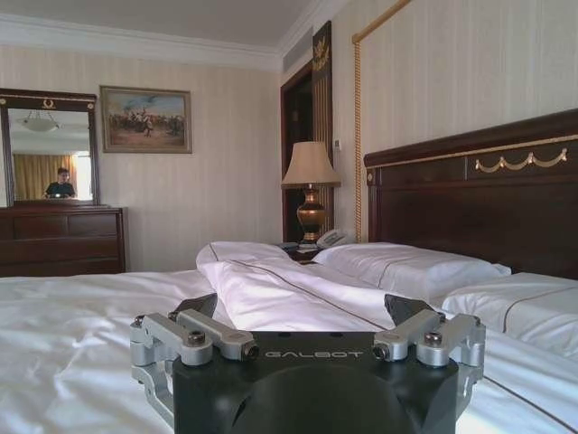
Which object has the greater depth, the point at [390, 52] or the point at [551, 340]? the point at [390, 52]
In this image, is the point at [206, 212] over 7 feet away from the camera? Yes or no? yes
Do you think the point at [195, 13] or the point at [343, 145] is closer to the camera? the point at [343, 145]
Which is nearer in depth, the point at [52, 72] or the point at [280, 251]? the point at [280, 251]
